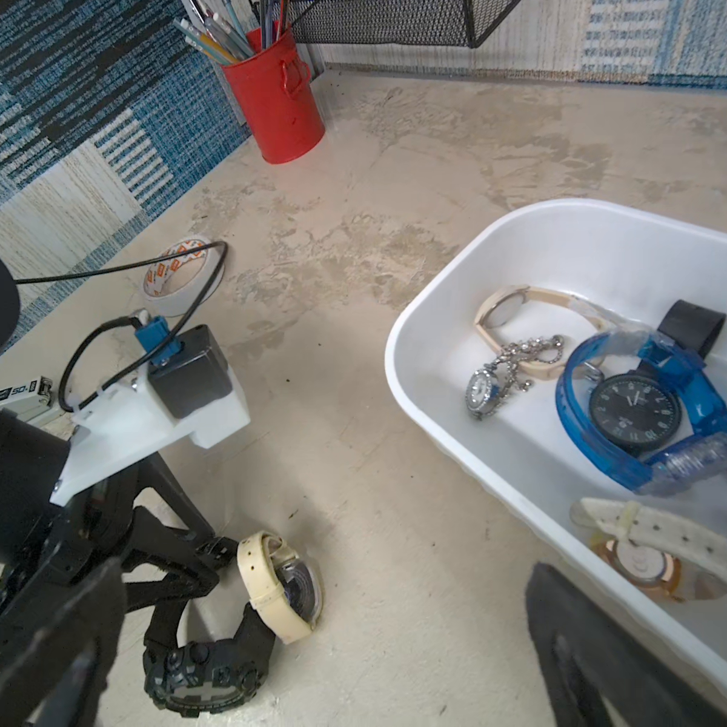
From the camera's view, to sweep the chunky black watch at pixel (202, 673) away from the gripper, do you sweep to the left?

Yes.

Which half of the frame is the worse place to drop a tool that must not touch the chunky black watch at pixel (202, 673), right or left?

Left.

